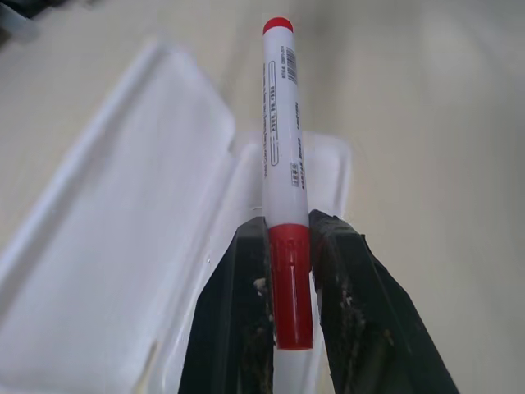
the marker near [285, 205] width across:
14 mm
